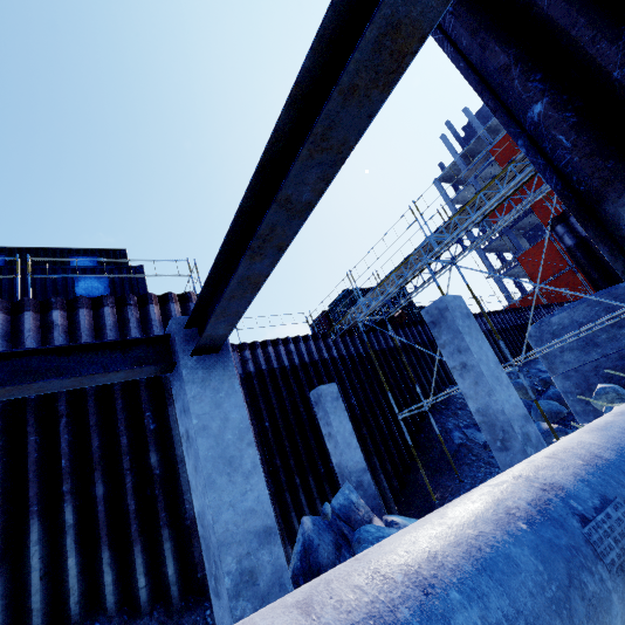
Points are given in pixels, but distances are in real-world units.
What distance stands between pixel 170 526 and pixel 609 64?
9070mm

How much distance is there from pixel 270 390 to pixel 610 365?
34.4 ft

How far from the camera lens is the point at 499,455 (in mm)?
6501

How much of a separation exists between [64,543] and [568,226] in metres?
17.0

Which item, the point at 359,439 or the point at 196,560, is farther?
the point at 359,439

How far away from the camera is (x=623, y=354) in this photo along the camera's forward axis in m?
9.96

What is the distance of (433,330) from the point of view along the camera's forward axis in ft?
24.3

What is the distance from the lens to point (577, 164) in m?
3.00

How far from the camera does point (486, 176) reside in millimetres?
46379

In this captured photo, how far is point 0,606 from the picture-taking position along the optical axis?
19.2 ft

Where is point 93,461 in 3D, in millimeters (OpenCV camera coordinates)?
(-4227, 2861, 7259)

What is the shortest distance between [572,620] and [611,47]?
3.59 m

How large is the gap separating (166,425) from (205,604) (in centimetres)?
335

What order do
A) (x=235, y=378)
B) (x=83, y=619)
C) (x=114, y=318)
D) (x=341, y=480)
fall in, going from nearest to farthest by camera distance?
(x=235, y=378)
(x=83, y=619)
(x=114, y=318)
(x=341, y=480)

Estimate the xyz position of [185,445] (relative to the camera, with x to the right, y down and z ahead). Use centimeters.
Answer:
(-143, 148, 424)

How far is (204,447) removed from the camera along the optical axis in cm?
387

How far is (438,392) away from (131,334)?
1466 cm

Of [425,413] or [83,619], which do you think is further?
[425,413]

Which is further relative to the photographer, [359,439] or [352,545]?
[359,439]

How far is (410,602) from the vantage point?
3.75ft

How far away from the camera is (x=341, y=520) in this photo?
23.8 feet

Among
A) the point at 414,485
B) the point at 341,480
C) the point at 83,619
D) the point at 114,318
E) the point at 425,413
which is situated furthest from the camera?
the point at 425,413

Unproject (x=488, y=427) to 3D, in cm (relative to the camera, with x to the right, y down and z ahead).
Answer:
(307, 200, 662)
